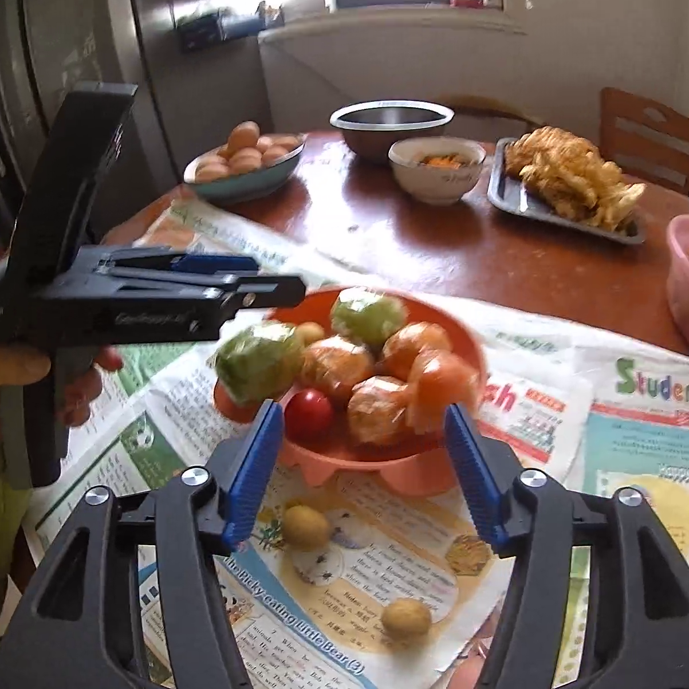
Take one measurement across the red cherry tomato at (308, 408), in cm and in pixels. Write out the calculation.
Actual size ~ 2.9 cm
Opposite edges: (307, 389), (311, 438)
Size in pixels = sqrt((311 - 307)**2 + (438 - 389)**2) = 49 px
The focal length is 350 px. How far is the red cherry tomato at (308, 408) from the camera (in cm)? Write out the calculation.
Depth = focal length * actual size / size in pixels = 350 * 2.9 / 49 = 20.7 cm
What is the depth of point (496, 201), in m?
0.363
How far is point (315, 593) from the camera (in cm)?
14.4
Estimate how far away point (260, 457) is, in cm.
9.8
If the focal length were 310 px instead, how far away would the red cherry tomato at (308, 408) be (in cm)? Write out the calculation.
Depth = focal length * actual size / size in pixels = 310 * 2.9 / 49 = 18.3 cm
